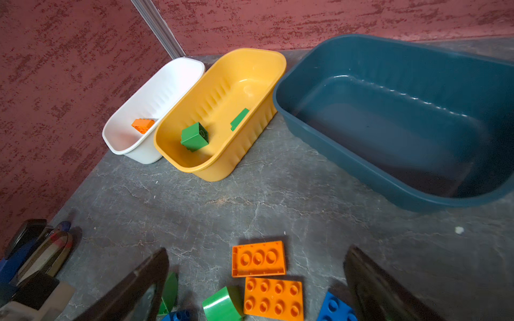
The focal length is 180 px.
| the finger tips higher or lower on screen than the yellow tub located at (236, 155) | lower |
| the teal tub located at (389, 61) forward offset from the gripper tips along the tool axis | 21.1 cm |
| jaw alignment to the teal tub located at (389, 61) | right 18.9 cm, up 8.5 cm |
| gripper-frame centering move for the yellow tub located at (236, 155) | left 2.4 cm, down 3.9 cm |
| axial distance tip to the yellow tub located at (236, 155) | 19.0 cm |
